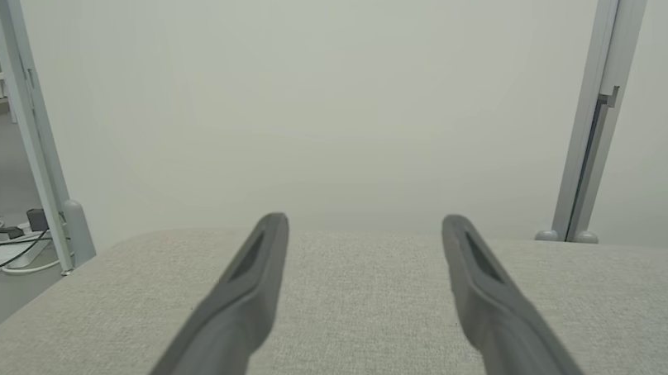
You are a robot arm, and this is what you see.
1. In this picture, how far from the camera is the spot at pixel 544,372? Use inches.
It's about 2.4 inches away.
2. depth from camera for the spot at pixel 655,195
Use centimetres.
Roughly 65.2 centimetres from the viewpoint.
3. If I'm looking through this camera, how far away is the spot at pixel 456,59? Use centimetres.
Its depth is about 64.2 centimetres.
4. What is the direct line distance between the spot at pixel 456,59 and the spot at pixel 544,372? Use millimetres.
Around 649 millimetres, point to point.
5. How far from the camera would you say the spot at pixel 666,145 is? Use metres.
The camera is 0.620 metres from the spot at pixel 666,145.
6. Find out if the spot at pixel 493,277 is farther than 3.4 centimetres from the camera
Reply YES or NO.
YES.
